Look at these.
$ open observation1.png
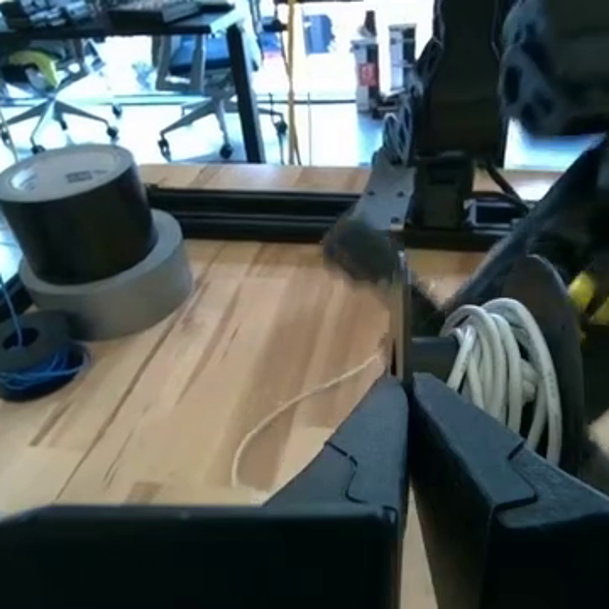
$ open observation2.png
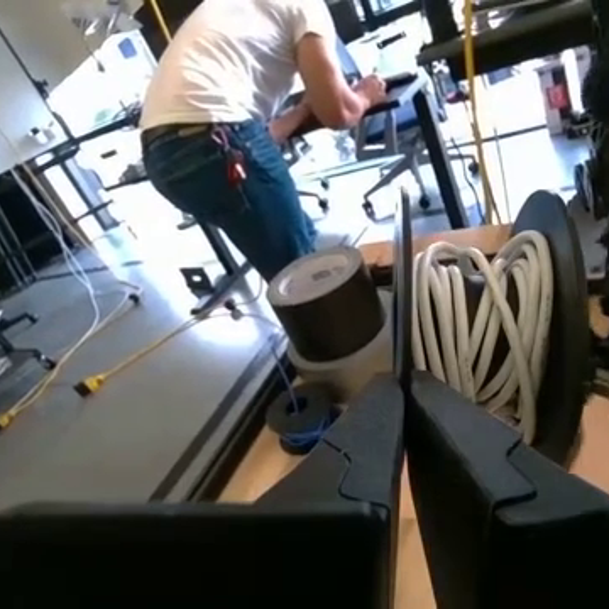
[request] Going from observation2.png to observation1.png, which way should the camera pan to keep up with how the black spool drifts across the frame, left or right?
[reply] left
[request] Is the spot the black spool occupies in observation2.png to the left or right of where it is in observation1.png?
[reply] right
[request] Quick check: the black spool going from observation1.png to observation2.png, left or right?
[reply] right
